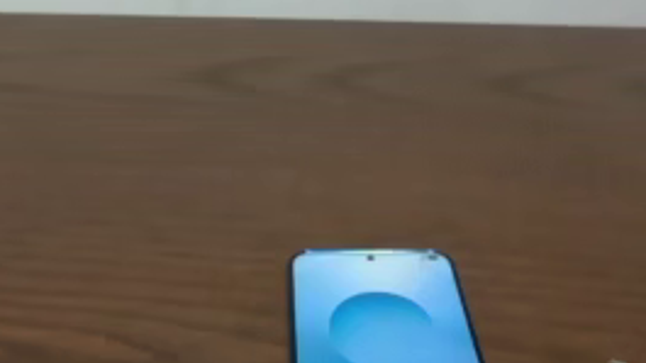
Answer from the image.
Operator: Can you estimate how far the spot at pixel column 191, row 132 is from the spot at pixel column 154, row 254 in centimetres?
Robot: about 11.2 cm
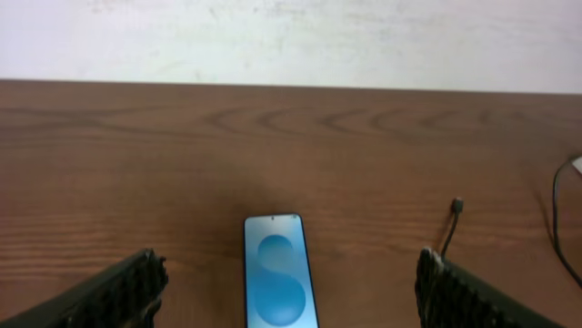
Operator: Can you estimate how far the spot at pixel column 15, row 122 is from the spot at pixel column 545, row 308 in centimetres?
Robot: about 76.6 cm
